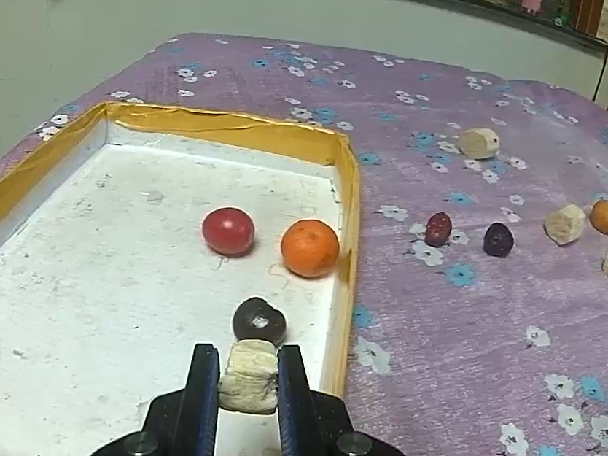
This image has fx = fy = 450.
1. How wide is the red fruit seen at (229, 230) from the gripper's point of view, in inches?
Somewhere near 1.2 inches.
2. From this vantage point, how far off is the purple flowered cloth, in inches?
About 8.4 inches.
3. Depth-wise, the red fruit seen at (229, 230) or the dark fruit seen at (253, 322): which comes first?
Pretty sure it's the dark fruit.
